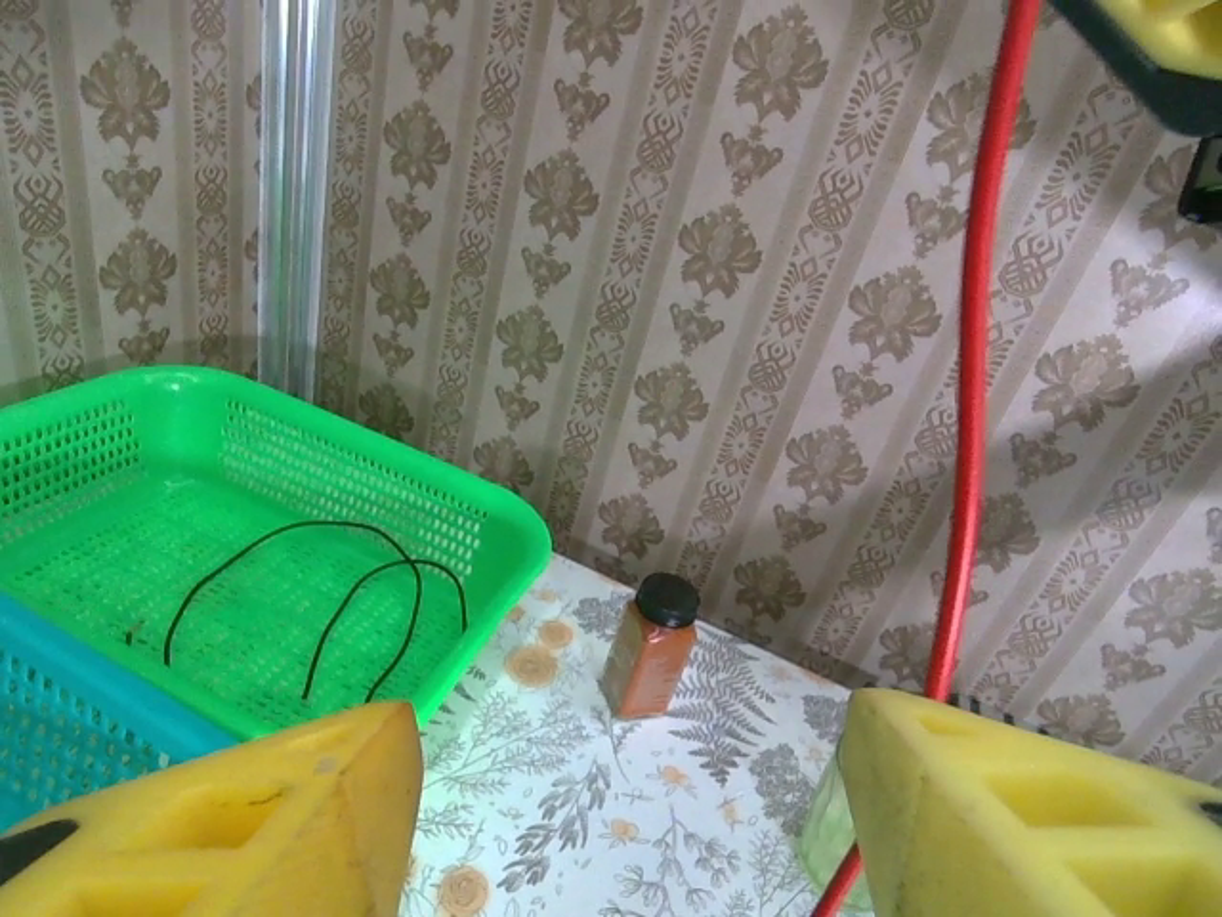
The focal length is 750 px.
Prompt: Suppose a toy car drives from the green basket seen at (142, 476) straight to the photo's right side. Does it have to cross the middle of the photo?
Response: Yes.

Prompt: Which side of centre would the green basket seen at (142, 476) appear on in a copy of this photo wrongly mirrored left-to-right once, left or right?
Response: Right.

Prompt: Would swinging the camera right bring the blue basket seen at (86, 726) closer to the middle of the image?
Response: No.

